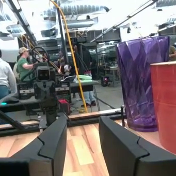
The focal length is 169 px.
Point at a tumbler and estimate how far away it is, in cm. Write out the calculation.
Position in the image: (140, 82)
Edges: (142, 38), (142, 131)
Size in the image = 131 - 38 = 93 px
Actual size: about 16.0 cm
Depth = focal length * actual size / size in the image = 169 * 16.0 / 93 = 29.1 cm
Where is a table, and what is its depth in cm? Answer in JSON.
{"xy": [78, 149], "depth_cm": 55.3}
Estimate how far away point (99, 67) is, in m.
5.207
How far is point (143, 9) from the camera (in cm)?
453.9
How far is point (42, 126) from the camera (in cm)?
75.2
